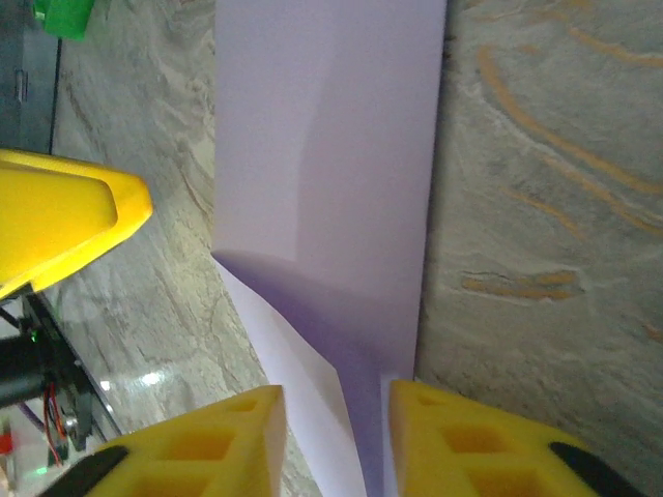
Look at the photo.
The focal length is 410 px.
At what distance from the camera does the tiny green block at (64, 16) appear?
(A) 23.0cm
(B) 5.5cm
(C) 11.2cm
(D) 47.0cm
A
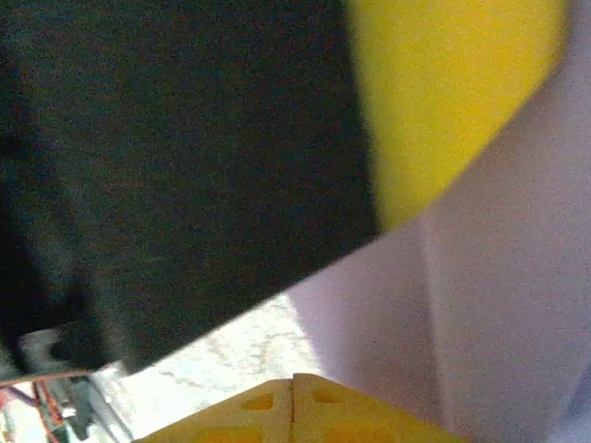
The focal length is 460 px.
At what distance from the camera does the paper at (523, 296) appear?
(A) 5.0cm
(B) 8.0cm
B
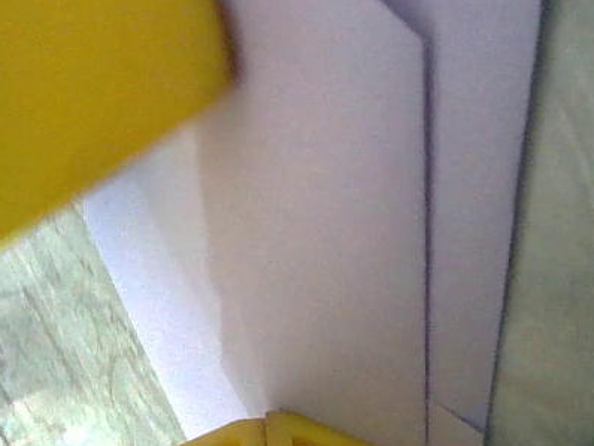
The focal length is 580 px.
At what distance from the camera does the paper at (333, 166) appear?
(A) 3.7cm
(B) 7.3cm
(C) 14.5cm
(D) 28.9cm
B
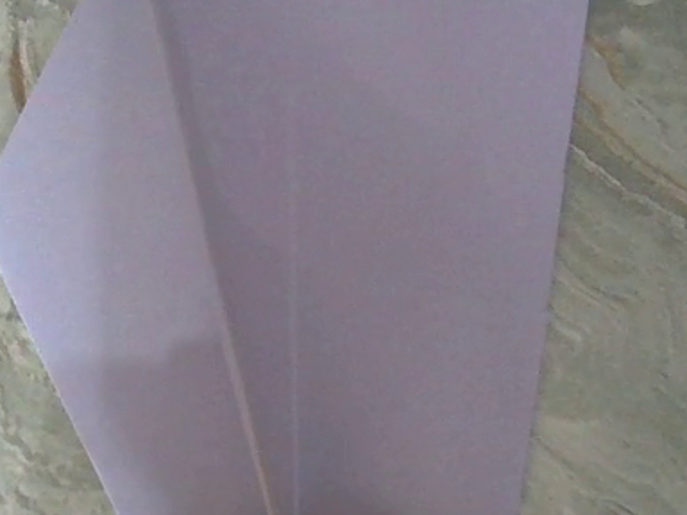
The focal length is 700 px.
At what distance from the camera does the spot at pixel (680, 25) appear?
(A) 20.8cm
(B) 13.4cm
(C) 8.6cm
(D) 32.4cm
B
